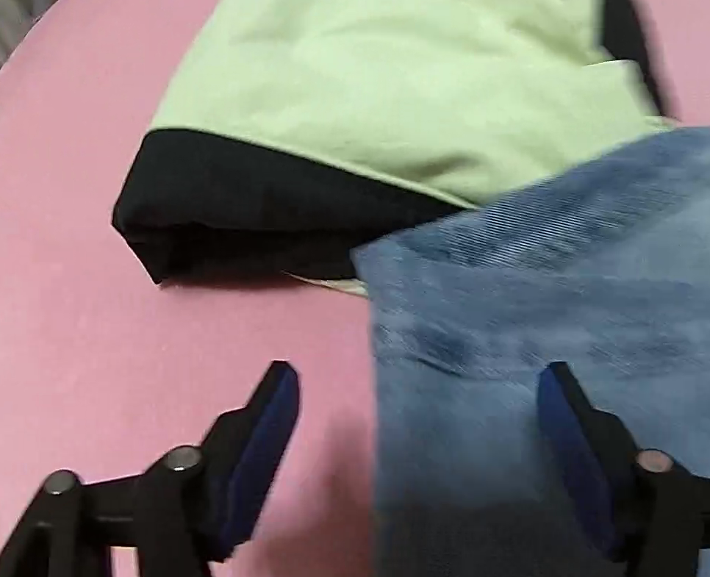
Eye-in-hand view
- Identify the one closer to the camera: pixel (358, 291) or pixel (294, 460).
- Pixel (294, 460)
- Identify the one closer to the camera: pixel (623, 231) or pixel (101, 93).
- Pixel (623, 231)
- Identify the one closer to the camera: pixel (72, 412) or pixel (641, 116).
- Pixel (641, 116)
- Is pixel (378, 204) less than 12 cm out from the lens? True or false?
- False
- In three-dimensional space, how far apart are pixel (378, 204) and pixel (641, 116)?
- 11.3 cm
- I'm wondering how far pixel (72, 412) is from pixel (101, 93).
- 30.6 cm
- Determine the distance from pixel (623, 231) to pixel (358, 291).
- 10.8 cm
